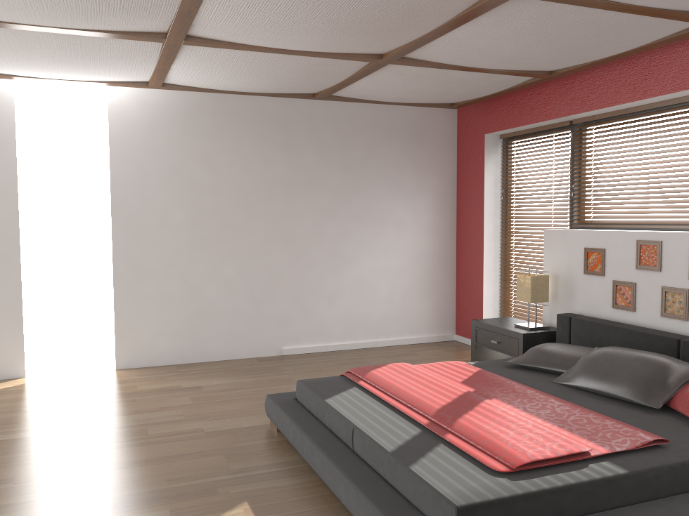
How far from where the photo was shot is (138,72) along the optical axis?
4497 millimetres

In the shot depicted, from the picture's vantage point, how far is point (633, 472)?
7.98 ft

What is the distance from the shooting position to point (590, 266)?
4.65 meters

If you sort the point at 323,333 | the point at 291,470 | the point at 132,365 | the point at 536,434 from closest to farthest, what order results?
the point at 536,434 < the point at 291,470 < the point at 132,365 < the point at 323,333

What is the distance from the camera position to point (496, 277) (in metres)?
6.18

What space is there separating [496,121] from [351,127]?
137 cm

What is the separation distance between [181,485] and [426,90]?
3.47 metres

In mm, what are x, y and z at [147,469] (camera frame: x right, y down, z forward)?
(-1026, 1101, 3233)

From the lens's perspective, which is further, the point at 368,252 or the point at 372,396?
the point at 368,252

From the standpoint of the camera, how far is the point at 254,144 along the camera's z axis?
18.7 feet

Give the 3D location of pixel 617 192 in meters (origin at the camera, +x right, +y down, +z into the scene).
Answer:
(2.11, -0.51, 4.83)

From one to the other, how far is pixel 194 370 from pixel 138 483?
7.56 feet

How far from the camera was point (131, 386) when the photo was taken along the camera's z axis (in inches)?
190

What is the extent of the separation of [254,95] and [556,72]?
2616mm

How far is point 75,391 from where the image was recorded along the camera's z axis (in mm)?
4702

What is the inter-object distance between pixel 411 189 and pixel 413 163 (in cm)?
26

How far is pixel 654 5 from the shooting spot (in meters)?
3.15

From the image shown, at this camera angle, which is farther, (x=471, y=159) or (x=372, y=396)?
(x=471, y=159)

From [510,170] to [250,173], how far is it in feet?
8.04

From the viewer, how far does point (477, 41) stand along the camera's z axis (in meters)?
3.71

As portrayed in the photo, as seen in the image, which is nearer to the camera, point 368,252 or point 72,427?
point 72,427

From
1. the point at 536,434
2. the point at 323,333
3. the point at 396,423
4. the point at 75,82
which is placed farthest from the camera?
the point at 323,333

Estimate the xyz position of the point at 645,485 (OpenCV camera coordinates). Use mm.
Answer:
(1174, 890, 2442)
